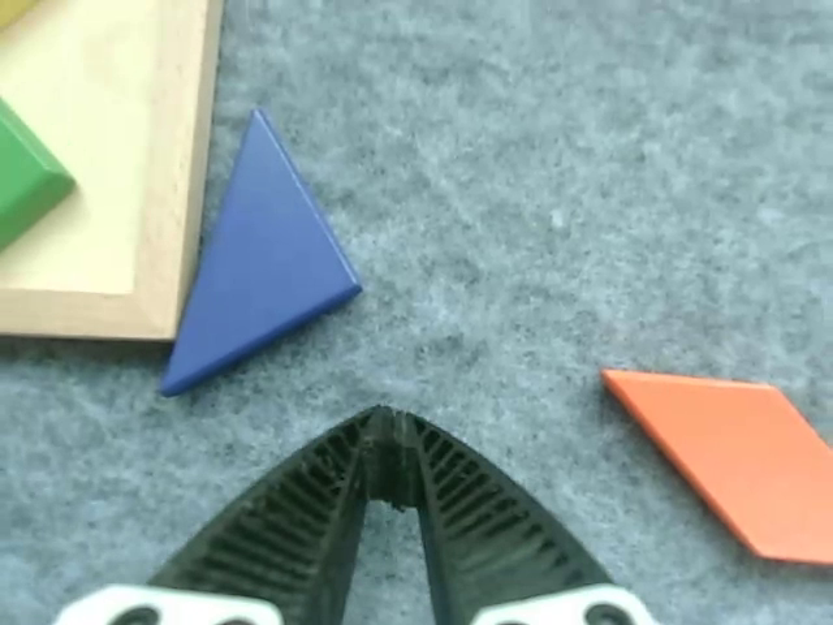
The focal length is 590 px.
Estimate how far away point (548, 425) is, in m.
0.132
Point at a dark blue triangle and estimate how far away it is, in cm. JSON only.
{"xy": [255, 262], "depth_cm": 12.6}
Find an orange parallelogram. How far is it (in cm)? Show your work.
Pixel: (729, 455)
Endpoints: (694, 489), (789, 402)
Size in pixels = √((789 - 694)² + (489 - 402)²) = 129 px
Real size ≈ 2.7 cm
Depth = focal length × real size / size in pixels = 590 × 2.7 / 129 = 12.3 cm
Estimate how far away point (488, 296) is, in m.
0.135
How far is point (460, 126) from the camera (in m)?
0.140
